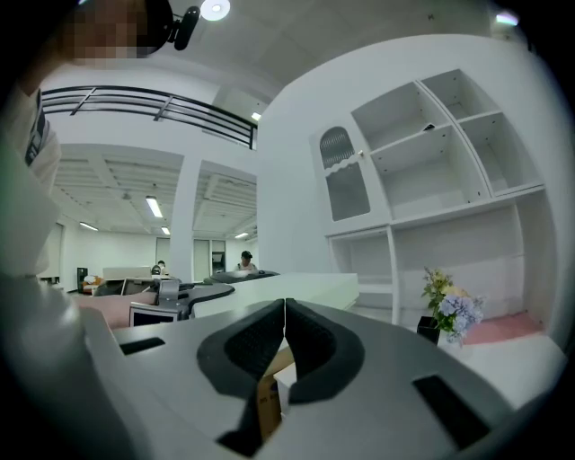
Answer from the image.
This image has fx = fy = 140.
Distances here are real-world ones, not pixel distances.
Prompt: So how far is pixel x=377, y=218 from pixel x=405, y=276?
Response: 36.6 cm

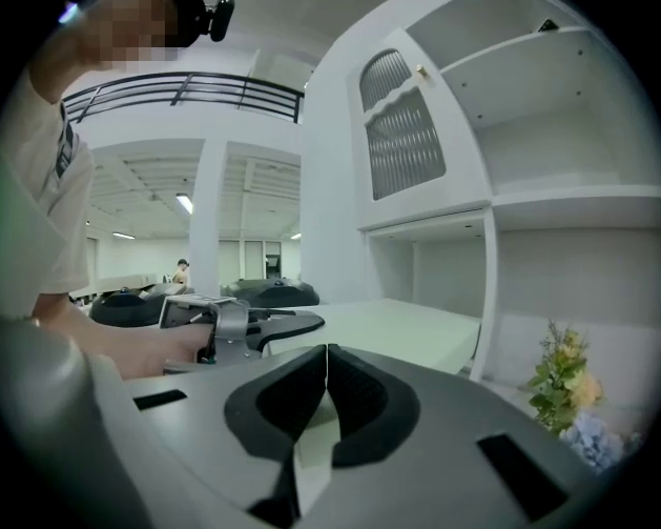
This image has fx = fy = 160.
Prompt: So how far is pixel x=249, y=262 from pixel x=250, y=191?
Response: 238.7 cm

